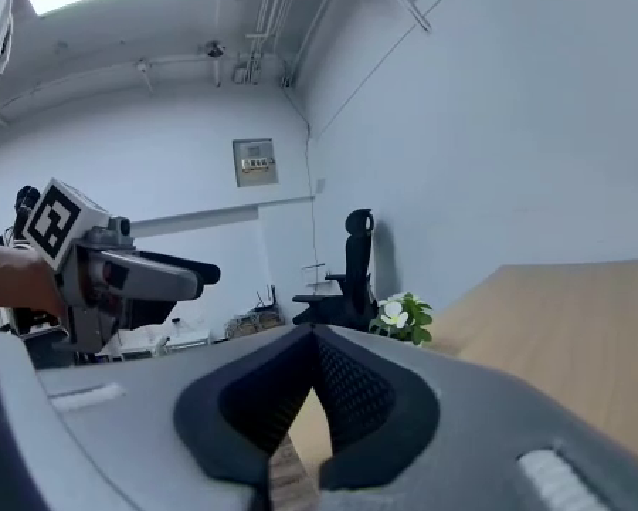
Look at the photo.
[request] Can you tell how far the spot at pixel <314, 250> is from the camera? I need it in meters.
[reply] 2.35 meters.
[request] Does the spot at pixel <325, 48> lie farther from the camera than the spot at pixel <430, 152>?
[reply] Yes.
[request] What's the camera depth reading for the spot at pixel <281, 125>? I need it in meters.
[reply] 2.12 meters.
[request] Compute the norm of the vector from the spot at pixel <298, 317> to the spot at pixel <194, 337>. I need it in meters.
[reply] 1.13 meters.
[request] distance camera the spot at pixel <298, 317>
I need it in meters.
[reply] 1.60 meters.
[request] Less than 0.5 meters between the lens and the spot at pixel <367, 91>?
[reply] No.
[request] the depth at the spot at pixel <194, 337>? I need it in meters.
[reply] 1.88 meters.
